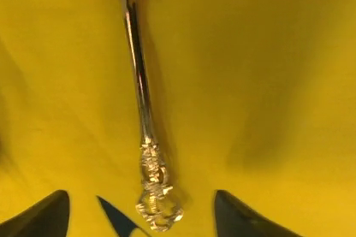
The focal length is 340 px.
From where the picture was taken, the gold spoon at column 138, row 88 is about 5 in away.
